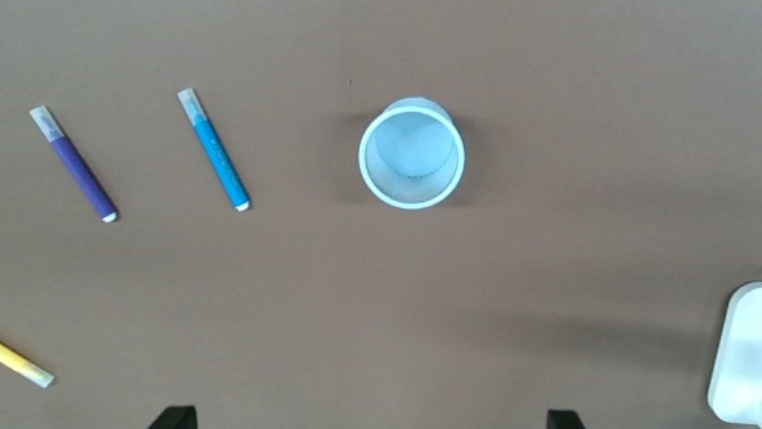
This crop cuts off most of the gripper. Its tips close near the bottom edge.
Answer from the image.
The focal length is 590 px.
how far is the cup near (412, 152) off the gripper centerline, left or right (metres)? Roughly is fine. Right 0.01 meters
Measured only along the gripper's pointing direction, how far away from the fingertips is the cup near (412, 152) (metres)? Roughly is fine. About 0.44 meters
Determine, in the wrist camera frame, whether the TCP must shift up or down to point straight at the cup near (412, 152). Up
